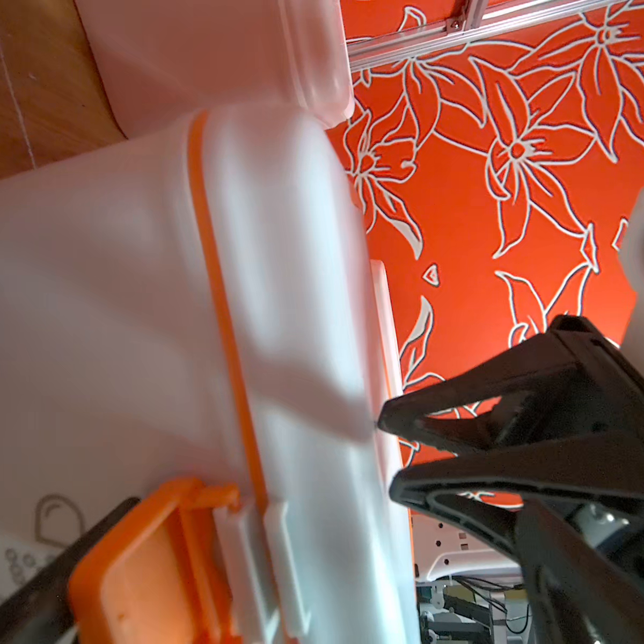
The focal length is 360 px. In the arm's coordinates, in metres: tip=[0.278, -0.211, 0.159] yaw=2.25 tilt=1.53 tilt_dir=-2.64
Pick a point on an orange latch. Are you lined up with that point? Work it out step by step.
Orange latch: pixel (149, 557)
Going straight down, the gripper lands at: (1, 558)
Error right in the picture: about -0.023 m (measured parallel to the ground, though from here the point appears right of the landing spot)
Error up in the picture: about -0.015 m
Picture right, in the arm's axes = (cos(yaw), sin(yaw)) = (cos(2.25), sin(2.25)) = (-0.628, 0.778)
Picture up, in the arm's axes = (-sin(yaw), cos(yaw)) = (-0.778, -0.628)
Move = error right * picture right + error up * picture up = -0.023 * (-0.628, 0.778) + (-0.015) * (-0.778, -0.628) = (0.026, -0.008) m
Target = tip + move = (0.278, -0.211) + (0.026, -0.008) = (0.304, -0.219) m
Distance to move = sqrt(0.026^2 + (-0.008)^2) = 0.027 m
Lined up (within 0.02 m)? 0.027 >= 0.02, so no
